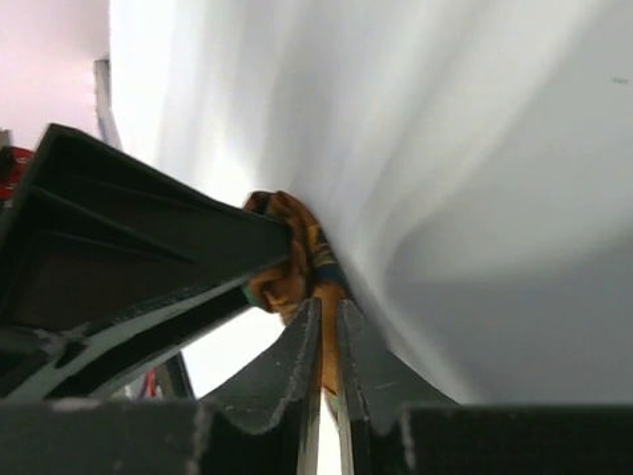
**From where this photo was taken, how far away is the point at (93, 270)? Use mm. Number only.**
147

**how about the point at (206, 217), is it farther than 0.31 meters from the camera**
nope

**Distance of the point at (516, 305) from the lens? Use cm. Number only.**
10.5

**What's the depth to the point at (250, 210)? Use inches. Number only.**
7.8

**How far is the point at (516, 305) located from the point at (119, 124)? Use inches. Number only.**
21.5

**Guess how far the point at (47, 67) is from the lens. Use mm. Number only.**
589

